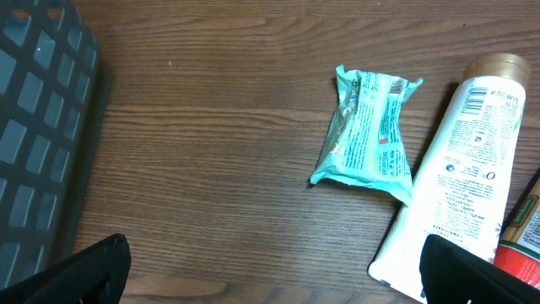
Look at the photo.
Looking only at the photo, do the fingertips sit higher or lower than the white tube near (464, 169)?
lower
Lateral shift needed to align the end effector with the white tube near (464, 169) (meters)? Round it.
0.15 right
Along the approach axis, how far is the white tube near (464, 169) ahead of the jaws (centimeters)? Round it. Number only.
11
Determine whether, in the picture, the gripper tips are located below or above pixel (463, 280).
above
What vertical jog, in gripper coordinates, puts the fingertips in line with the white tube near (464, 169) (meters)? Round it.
0.03 down
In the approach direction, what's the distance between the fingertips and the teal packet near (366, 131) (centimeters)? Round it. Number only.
14
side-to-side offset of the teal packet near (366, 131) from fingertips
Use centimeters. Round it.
8 right
